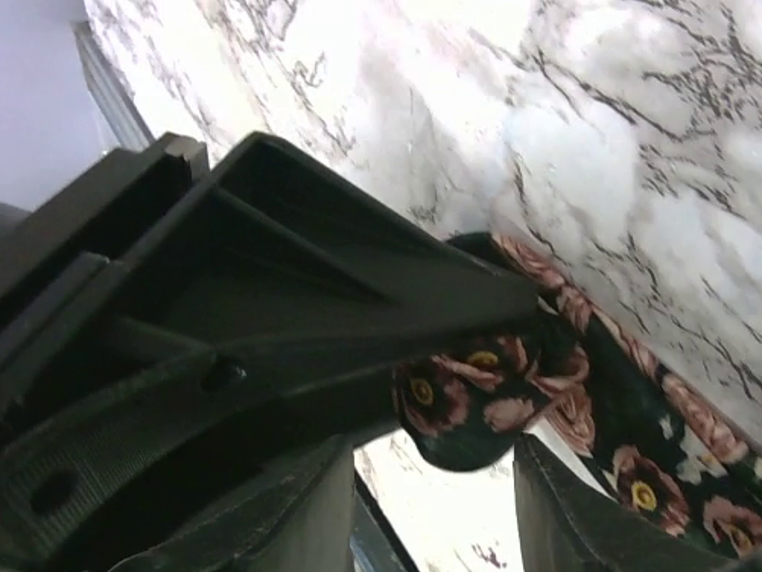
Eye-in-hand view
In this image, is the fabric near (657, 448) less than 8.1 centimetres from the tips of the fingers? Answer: yes
